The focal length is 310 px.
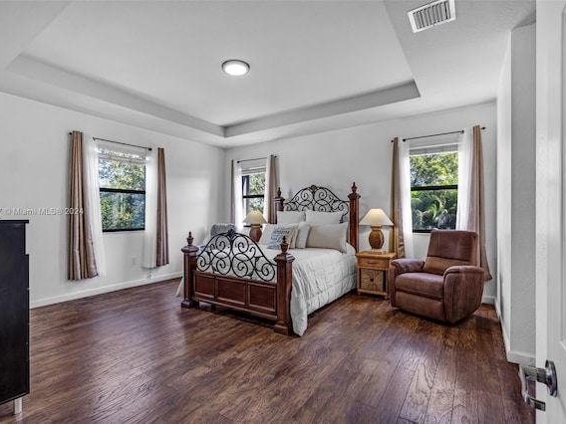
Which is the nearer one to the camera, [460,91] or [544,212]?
[544,212]

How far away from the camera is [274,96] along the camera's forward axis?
419 cm

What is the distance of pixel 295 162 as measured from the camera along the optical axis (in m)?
5.57

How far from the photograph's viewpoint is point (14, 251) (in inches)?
67.8

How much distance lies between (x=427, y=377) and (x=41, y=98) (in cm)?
491

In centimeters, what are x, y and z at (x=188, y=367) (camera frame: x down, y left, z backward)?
(118, 72, -232)

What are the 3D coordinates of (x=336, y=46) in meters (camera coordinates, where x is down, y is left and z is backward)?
(-1.59, -0.51, -2.96)

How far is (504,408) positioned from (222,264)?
2.73 meters

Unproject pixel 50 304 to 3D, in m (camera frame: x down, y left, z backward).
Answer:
(1.18, 2.97, -3.85)

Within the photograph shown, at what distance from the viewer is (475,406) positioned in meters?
1.88

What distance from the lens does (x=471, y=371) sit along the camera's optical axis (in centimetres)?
228

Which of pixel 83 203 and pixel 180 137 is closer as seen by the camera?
pixel 83 203

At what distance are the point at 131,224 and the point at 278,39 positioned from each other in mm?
3645

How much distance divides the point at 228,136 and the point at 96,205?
8.15ft

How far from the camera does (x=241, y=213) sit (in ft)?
20.5

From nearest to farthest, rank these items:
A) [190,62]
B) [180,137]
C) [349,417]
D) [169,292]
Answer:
[349,417], [190,62], [169,292], [180,137]

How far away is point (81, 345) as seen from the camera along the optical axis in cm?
269

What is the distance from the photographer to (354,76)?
361 centimetres

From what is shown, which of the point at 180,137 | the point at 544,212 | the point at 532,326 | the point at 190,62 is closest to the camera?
the point at 544,212

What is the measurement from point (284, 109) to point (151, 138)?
2270 mm

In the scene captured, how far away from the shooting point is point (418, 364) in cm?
238

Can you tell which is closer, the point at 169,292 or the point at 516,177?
the point at 516,177

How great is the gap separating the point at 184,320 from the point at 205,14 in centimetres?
293
